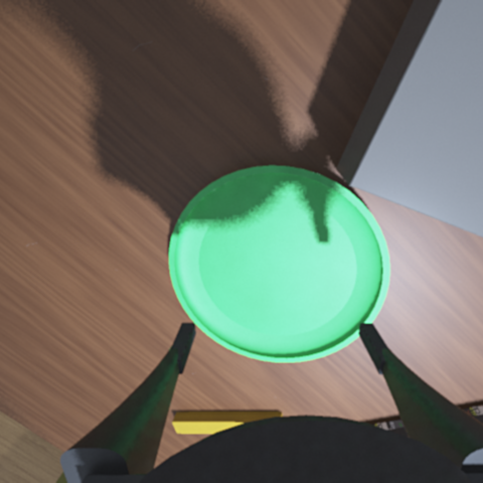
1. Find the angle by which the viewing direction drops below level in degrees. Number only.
65
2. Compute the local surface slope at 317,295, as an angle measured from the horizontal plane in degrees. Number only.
0
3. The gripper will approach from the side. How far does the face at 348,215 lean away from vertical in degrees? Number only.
70
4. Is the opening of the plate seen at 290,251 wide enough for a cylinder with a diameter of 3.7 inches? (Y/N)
Y
